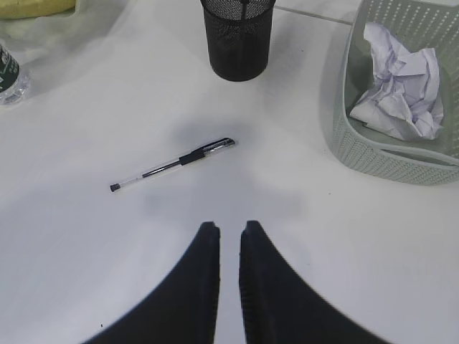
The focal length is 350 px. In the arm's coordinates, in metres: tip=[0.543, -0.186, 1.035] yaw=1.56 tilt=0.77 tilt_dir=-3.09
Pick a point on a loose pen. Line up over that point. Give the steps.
Loose pen: at (172, 164)
Spot straight below the gripper: (237, 266)
Gap right in the image ~ -0.073 m
Gap up in the image ~ 0.114 m
Image right, in the arm's axes = (cos(yaw), sin(yaw)) = (cos(1.56), sin(1.56)) = (0.011, 1.000)
Image up, in the arm's axes = (-sin(yaw), cos(yaw)) = (-1.000, 0.011)
Move = gap right * image right + gap up * image up = -0.073 * (0.011, 1.000) + 0.114 * (-1.000, 0.011) = (-0.115, -0.072) m
Target = tip + move = (0.543, -0.186) + (-0.115, -0.072) = (0.428, -0.258) m
Distance to move = sqrt((-0.115)**2 + (-0.072)**2) = 0.136 m
Already lined up (within 0.02 m)? 0.136 >= 0.02, so no
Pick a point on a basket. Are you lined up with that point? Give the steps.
Basket: at (345, 136)
Spot straight below the gripper: (237, 266)
Gap right in the image ~ 0.108 m
Gap up in the image ~ 0.116 m
Image right, in the arm's axes = (cos(yaw), sin(yaw)) = (cos(1.56), sin(1.56)) = (0.011, 1.000)
Image up, in the arm's axes = (-sin(yaw), cos(yaw)) = (-1.000, 0.011)
Move = gap right * image right + gap up * image up = 0.108 * (0.011, 1.000) + 0.116 * (-1.000, 0.011) = (-0.115, 0.109) m
Target = tip + move = (0.543, -0.186) + (-0.115, 0.109) = (0.428, -0.077) m
Distance to move = sqrt((-0.115)**2 + 0.109**2) = 0.158 m
Lined up (within 0.02 m)? 0.158 >= 0.02, so no
